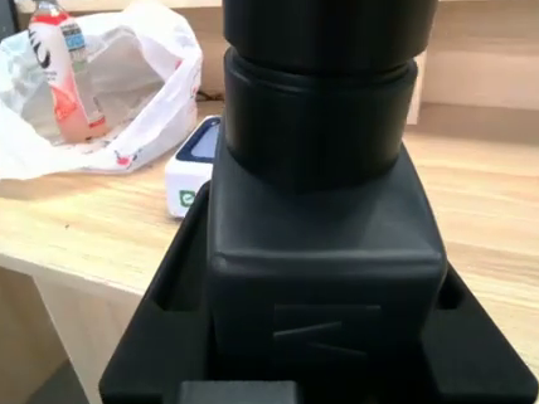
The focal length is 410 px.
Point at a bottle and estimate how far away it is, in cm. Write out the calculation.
Location: (54, 32)
Edge pixels: (43, 68), (86, 54)
Size in pixels = √((86 - 43)² + (68 - 54)²) = 45 px
Actual size ≈ 5.9 cm
Depth = focal length × actual size / size in pixels = 410 × 5.9 / 45 = 53.8 cm
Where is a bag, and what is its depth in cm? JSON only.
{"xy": [144, 50], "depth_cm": 60.9}
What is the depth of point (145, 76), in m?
0.707
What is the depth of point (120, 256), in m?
0.378
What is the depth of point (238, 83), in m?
0.068
